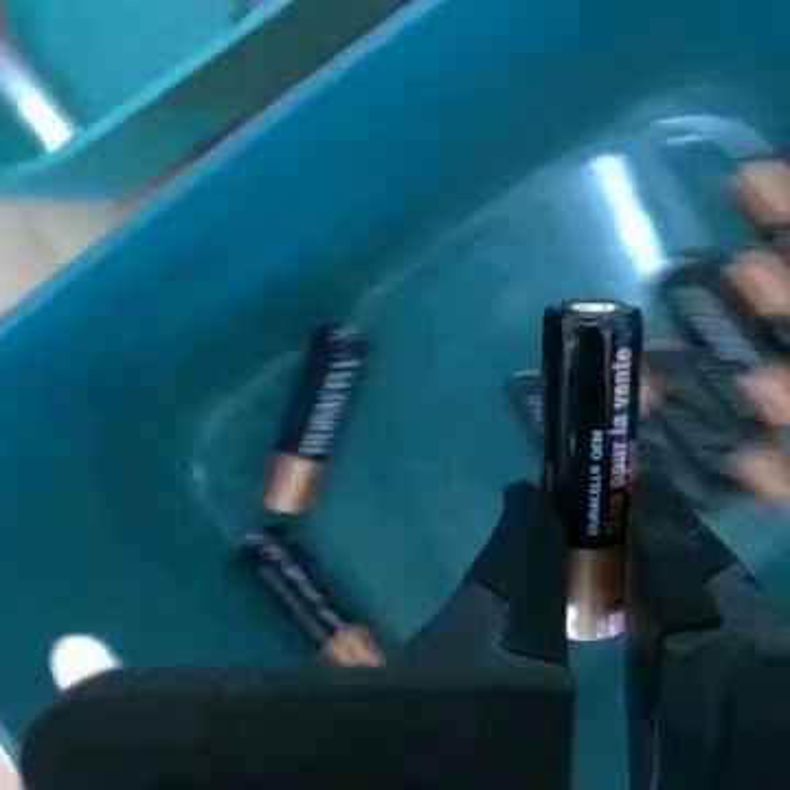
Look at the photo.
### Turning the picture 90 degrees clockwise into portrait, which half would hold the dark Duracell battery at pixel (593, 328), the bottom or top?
bottom

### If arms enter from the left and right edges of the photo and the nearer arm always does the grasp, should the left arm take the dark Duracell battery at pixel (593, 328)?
no

